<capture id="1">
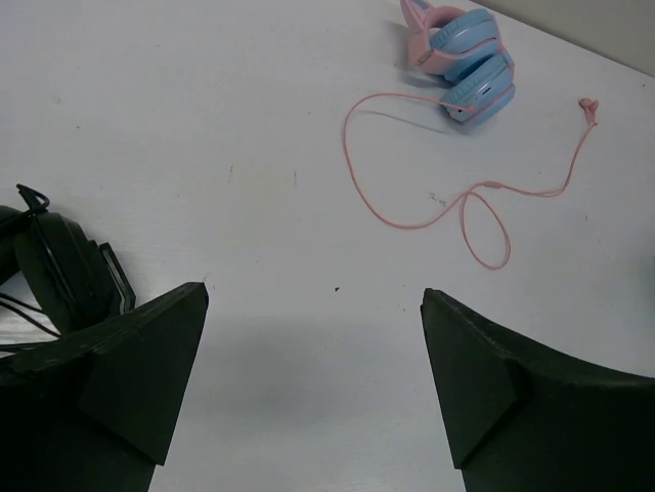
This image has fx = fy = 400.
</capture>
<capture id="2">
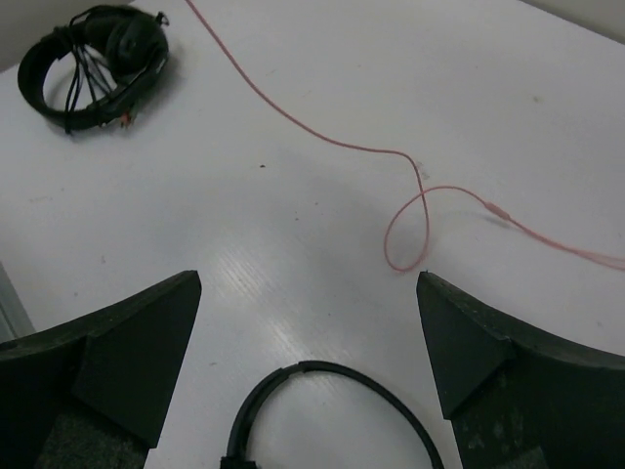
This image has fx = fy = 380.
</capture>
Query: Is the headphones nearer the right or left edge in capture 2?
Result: Left.
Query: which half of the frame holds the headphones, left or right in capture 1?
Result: Right.
